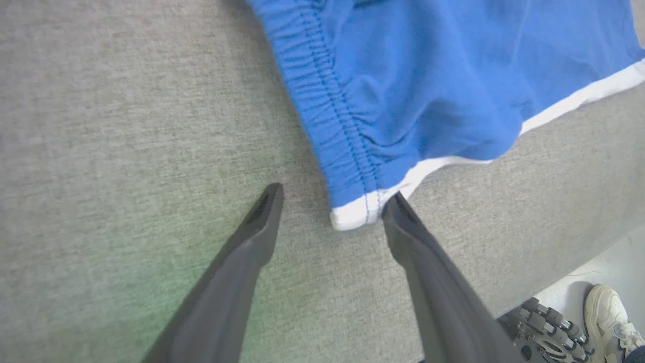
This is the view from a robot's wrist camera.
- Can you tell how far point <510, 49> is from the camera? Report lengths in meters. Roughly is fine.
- 0.13 meters
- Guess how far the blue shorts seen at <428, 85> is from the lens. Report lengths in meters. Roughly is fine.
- 0.10 meters
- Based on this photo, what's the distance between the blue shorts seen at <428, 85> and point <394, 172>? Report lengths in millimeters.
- 41 millimeters
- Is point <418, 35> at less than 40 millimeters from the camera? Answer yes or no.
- no
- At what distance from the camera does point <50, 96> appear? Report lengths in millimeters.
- 80 millimeters
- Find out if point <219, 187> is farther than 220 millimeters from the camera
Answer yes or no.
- no
